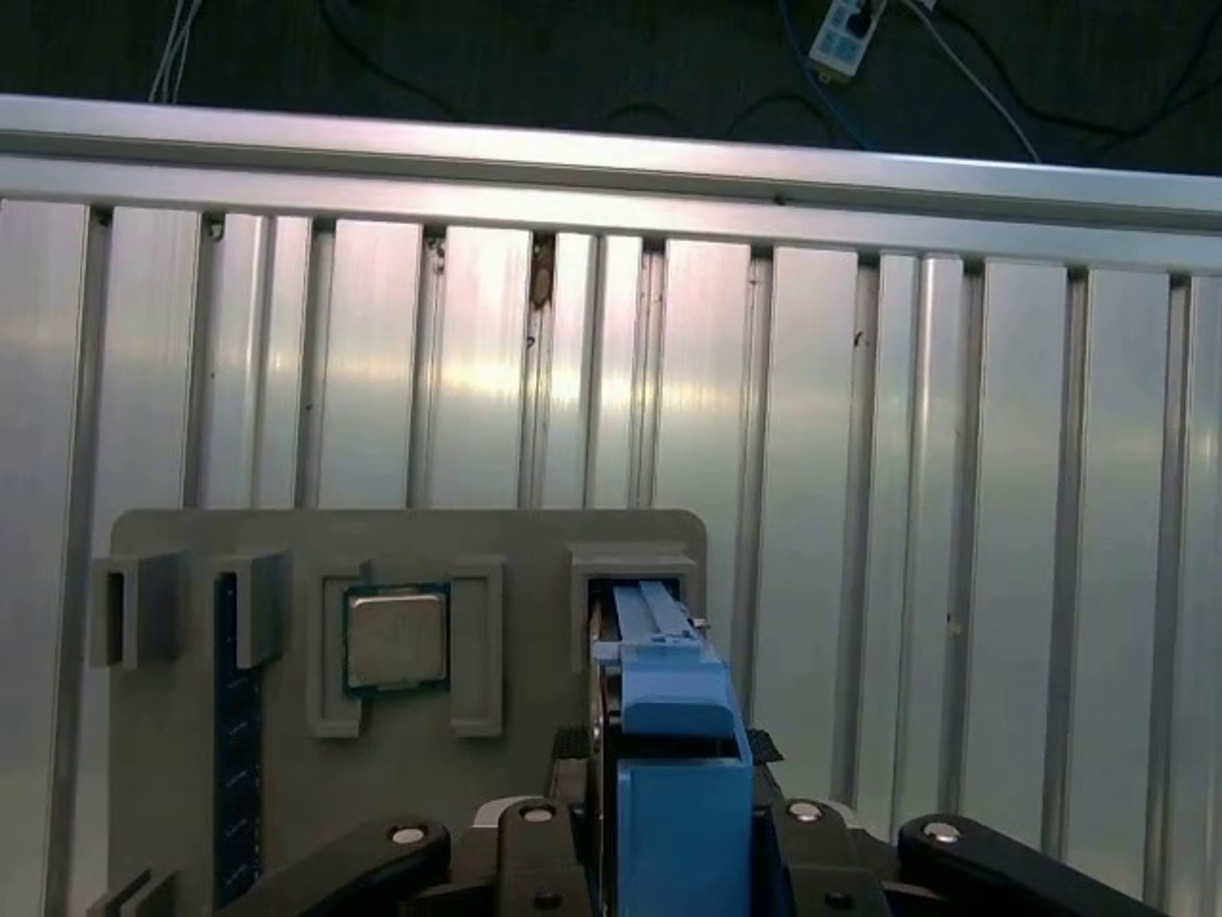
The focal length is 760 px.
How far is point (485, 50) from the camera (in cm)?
111.3
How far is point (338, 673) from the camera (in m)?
0.253
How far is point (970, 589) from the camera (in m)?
0.280
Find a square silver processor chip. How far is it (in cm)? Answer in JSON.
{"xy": [392, 625], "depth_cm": 25.3}
